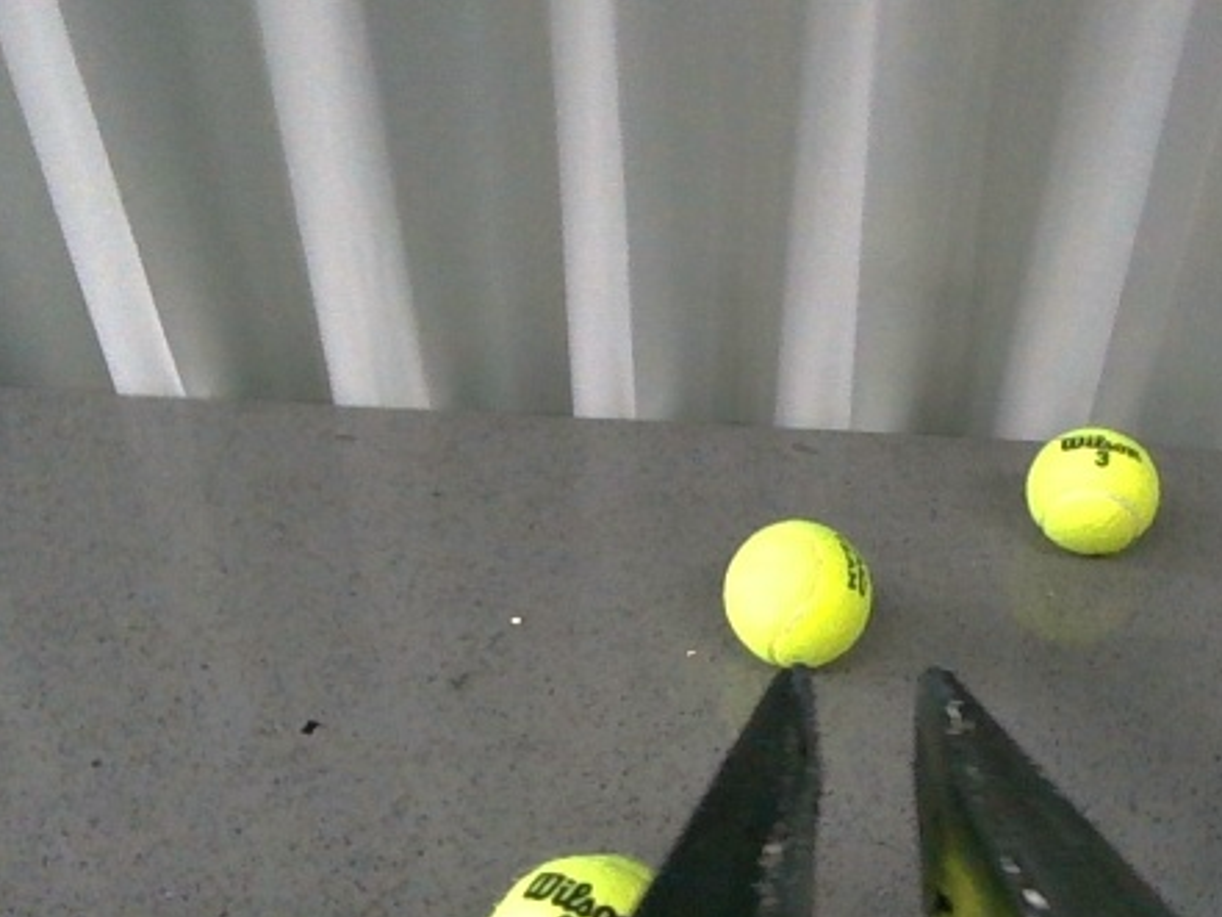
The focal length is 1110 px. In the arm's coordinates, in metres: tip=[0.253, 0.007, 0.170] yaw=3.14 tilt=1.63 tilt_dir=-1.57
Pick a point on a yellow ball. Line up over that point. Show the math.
Yellow ball: pixel (796, 594)
Spot straight below the gripper: below the picture
Offset right in the picture ≈ 0.018 m
Offset up in the picture ≈ 0.329 m
Picture right, in the arm's axes = (cos(yaw), sin(yaw)) = (cos(3.14), sin(3.14)) = (-1.000, 0.002)
Picture up, in the arm's axes = (-sin(yaw), cos(yaw)) = (-0.002, -1.000)
Move = offset right × picture right + offset up × picture up = 0.018 × (-1.000, 0.002) + 0.329 × (-0.002, -1.000) = (-0.019, -0.329) m
New position = tip + move = (0.253, 0.007) + (-0.019, -0.329) = (0.234, -0.322) m
Length of the move = √((-0.019)² + (-0.329)²) = 0.330 m
Lined up to begin with (within 0.02 m)? 0.330 ≥ 0.02, so no
